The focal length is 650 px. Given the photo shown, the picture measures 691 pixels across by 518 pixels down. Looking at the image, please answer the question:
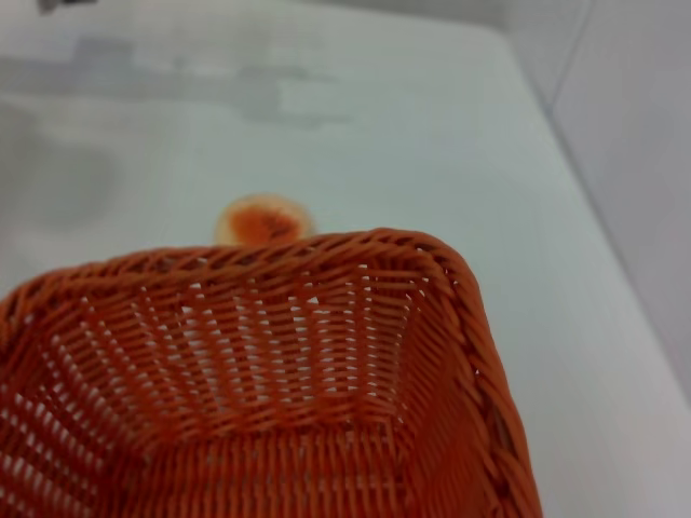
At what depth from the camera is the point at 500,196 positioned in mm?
489

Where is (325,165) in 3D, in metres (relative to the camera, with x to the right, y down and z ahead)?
(-0.020, -0.071, 0.488)

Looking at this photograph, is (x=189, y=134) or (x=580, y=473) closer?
(x=580, y=473)

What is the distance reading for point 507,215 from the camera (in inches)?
18.64

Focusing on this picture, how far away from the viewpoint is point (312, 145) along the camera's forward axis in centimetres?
50.4

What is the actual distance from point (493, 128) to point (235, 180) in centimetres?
23.1

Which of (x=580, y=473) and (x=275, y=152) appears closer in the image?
(x=580, y=473)

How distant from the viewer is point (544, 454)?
0.337m

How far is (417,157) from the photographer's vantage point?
512mm

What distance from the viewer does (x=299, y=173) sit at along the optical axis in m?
0.477

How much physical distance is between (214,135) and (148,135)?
47mm

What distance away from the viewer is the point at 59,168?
44.0cm

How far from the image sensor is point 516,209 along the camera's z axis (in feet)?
1.572

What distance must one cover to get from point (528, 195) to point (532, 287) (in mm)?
96

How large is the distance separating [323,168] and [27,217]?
0.652 ft

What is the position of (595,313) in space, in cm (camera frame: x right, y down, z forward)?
(15.4, 3.4, 41.7)

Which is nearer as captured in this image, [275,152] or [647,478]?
[647,478]

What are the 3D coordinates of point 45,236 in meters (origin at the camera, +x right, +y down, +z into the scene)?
(-0.182, -0.014, 0.392)

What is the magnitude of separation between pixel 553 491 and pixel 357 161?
0.274 metres

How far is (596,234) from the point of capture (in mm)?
472

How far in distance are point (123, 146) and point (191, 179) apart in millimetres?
60
